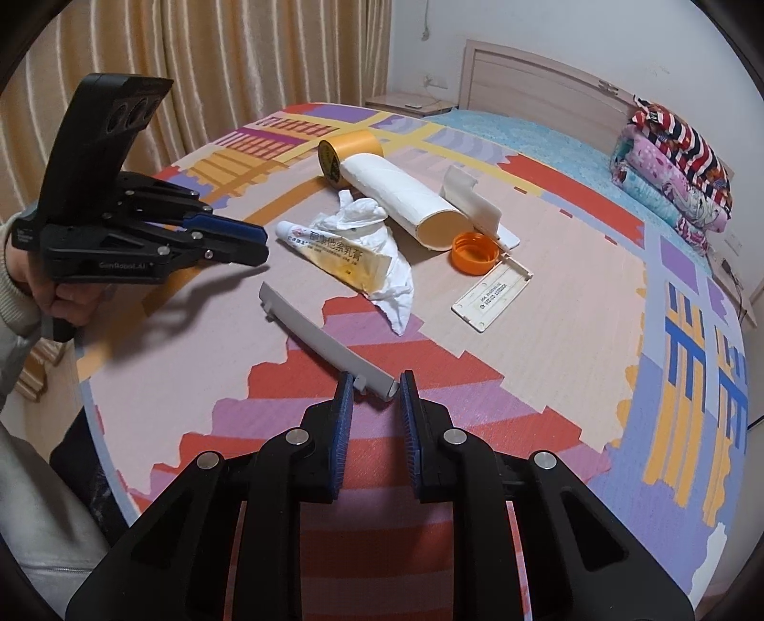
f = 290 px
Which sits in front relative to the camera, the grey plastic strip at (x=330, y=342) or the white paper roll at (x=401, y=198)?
The grey plastic strip.
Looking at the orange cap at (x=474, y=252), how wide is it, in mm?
31 mm.
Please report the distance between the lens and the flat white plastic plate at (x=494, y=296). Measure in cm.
16.8 cm.
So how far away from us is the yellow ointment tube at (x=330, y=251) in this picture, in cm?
17.9 cm.
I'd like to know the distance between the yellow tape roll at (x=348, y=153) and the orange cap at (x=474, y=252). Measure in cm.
12.7 cm.
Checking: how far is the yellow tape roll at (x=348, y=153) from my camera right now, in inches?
8.2 in.
